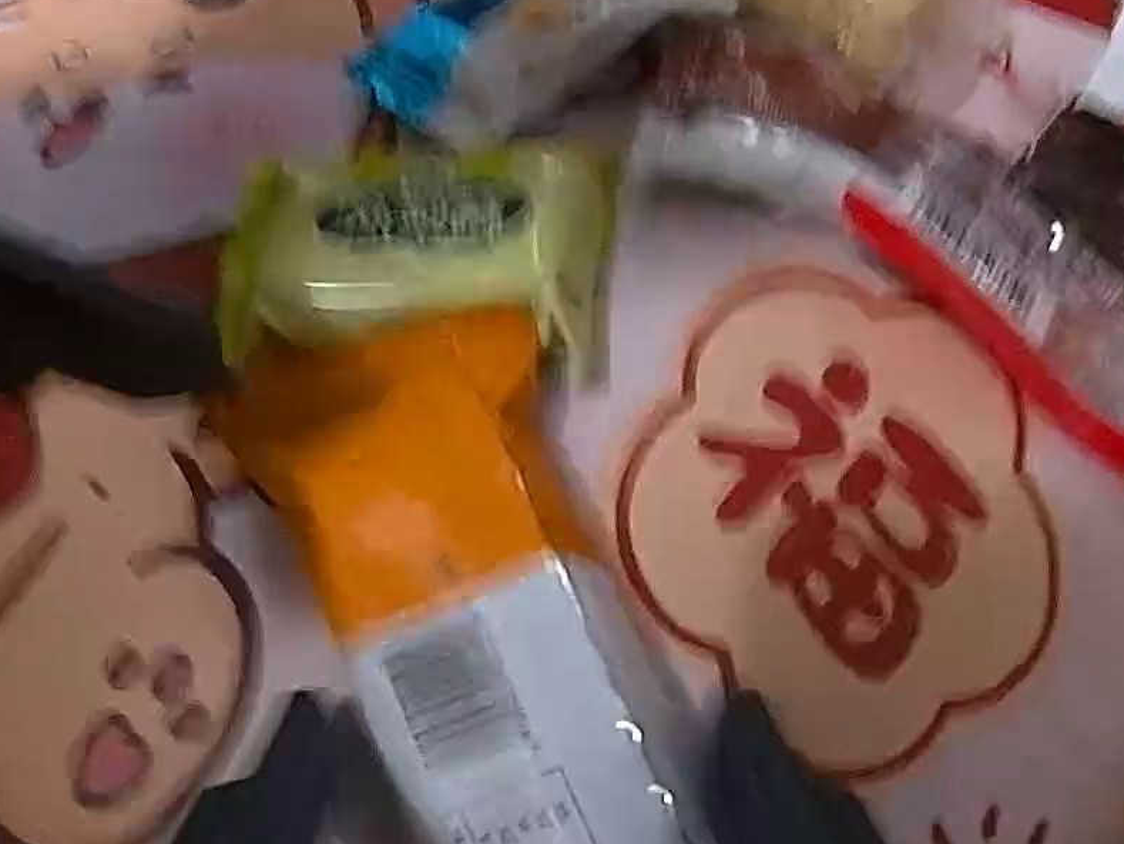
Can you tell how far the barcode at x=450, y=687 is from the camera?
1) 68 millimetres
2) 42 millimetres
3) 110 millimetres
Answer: 3) 110 millimetres
